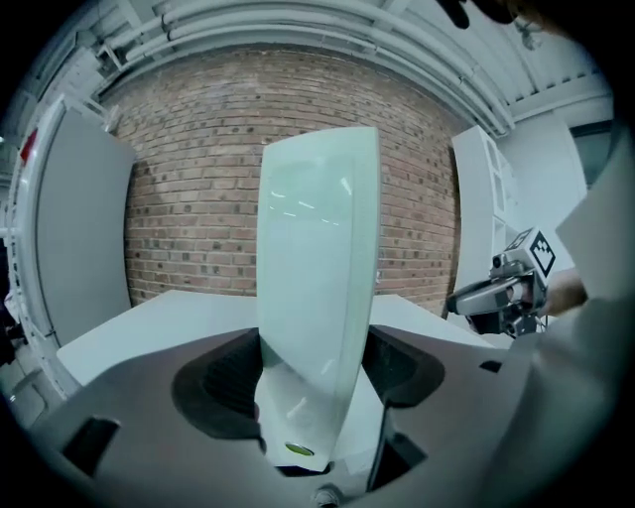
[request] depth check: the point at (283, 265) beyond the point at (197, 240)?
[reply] no
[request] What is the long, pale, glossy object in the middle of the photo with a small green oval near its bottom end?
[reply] It is a smooth, pale green-white casing or panel held upright between the gripper's jaws, though its exact use isn't clear.
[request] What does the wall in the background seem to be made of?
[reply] It seems to be made of brown bricks.
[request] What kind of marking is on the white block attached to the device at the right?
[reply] It has a black and white square pattern, like a fiducial marker.
